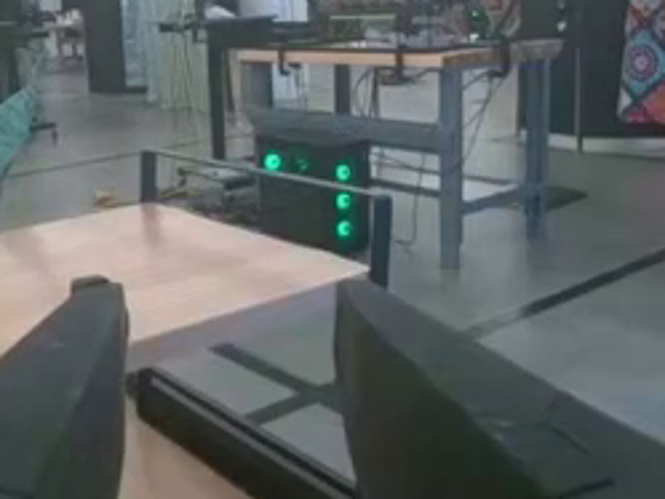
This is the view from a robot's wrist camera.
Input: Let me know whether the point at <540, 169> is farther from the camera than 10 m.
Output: No.
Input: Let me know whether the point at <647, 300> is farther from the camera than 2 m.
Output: Yes.
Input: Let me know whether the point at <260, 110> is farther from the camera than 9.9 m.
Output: No.
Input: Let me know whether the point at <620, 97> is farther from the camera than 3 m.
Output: Yes.
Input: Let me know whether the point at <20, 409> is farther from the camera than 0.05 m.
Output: Yes.
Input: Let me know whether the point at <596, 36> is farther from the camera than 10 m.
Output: No.
